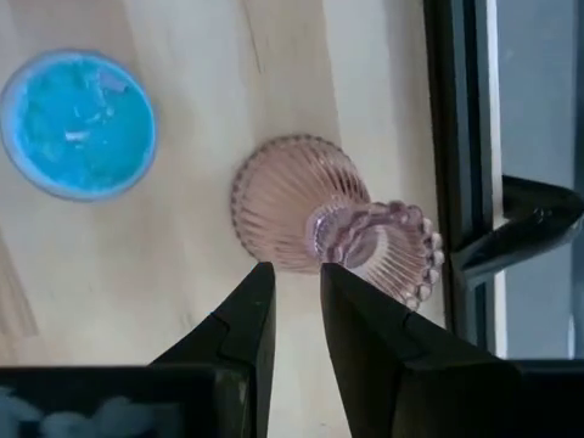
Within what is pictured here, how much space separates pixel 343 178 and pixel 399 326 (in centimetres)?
11.8

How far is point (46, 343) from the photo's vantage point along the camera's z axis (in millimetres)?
182

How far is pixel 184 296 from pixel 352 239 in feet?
0.321

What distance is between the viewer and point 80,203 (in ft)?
0.572

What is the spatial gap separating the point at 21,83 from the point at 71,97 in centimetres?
1.6

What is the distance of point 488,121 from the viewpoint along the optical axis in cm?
21.2

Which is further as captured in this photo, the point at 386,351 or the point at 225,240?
the point at 225,240

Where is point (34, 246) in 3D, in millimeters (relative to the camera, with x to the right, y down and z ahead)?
(-118, 13, 172)

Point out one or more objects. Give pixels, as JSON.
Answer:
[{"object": "pink glass holder", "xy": [325, 219]}]

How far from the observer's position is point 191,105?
0.180 metres

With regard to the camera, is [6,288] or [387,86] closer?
[6,288]

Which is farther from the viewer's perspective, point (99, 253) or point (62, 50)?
point (99, 253)

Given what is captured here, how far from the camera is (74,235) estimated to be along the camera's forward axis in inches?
6.94

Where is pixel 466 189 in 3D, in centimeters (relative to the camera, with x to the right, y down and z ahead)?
(9.3, -1.6, 21.6)

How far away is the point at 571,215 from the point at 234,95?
182mm

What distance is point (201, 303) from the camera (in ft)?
0.663

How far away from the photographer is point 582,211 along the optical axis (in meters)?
0.211

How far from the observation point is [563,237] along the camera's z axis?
20.4 centimetres
